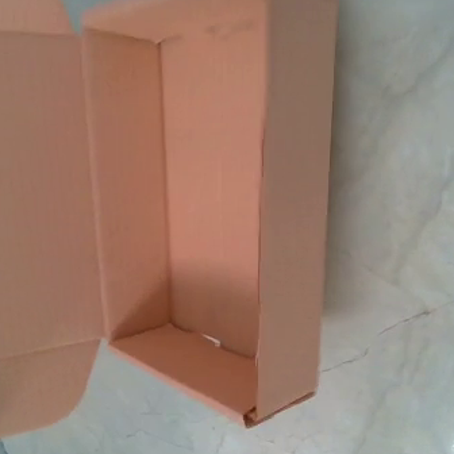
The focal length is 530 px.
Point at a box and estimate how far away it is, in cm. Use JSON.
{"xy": [206, 180], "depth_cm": 24.1}
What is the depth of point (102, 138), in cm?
23.5
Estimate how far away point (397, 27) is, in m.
0.181
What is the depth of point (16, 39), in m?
0.206
